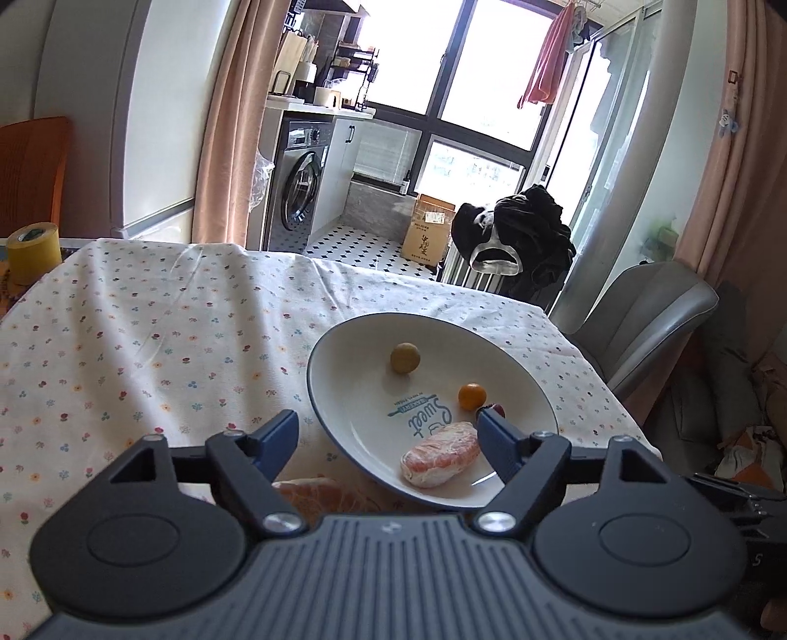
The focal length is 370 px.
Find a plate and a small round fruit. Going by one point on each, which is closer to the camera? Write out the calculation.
Plate: at (375, 412), depth ≈ 28.3 cm
Small round fruit: at (406, 358), depth ≈ 32.1 cm
Comparison: 28.3 < 32.1
Closer: plate
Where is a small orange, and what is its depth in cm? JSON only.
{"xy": [471, 394], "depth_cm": 30.7}
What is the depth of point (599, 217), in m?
1.122
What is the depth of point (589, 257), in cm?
118.6
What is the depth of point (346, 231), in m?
2.689
